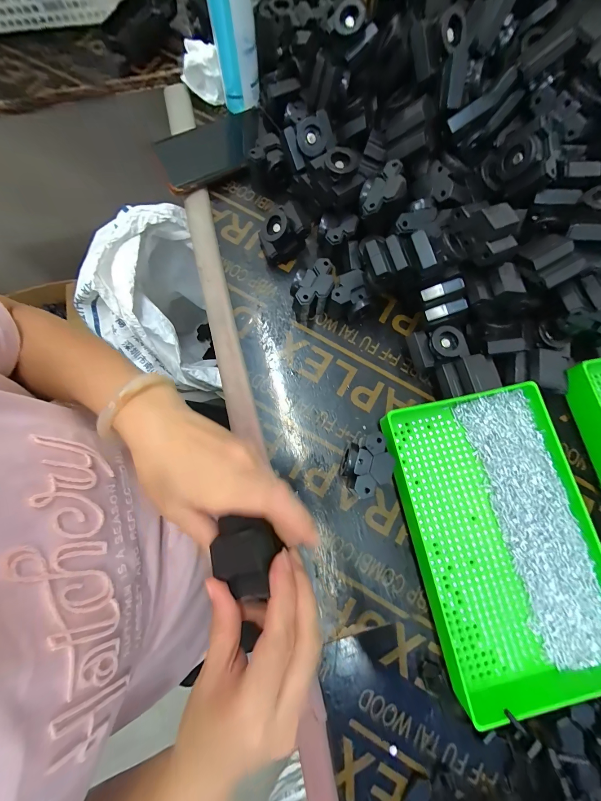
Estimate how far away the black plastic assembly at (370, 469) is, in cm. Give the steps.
Endpoints: (362, 435), (389, 484)
Physical size ~ 5.2 cm
Apparent size = sqrt((389 - 362)**2 + (484 - 435)**2) = 56 px
Focal length ~ 300 px
Depth = focal length * physical size / apparent size = 300 * 5.2 / 56 = 27.9 cm
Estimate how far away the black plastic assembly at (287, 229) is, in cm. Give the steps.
Endpoints: (285, 203), (285, 263)
Physical size ~ 6.7 cm
Apparent size = 263 - 203 = 60 px
Depth = focal length * physical size / apparent size = 300 * 6.7 / 60 = 33.5 cm
